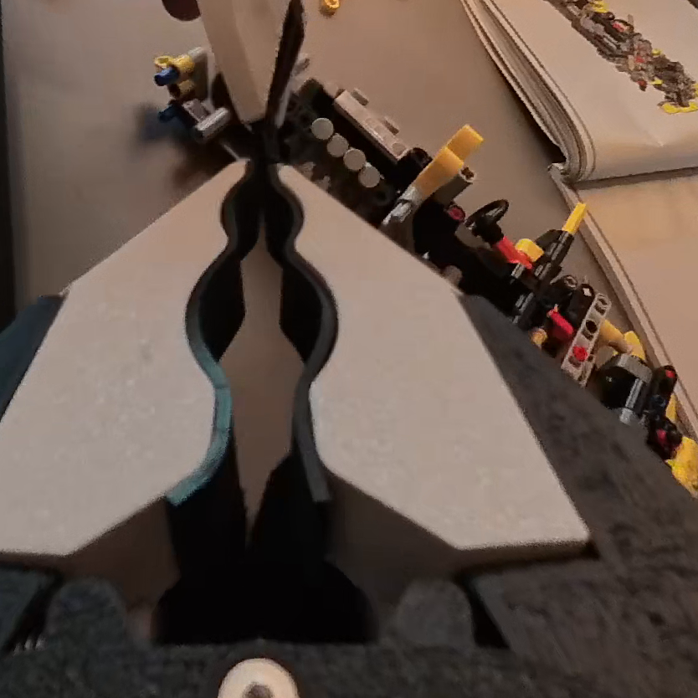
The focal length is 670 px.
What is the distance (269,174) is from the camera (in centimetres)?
12.2

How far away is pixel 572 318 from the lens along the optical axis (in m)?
0.28

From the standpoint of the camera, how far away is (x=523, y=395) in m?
0.09

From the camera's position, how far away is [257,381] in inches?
9.23

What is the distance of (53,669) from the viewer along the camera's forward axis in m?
0.05

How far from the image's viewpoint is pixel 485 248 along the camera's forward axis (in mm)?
255

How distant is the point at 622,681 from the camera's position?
0.206ft

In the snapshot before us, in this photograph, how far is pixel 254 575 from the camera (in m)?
0.21
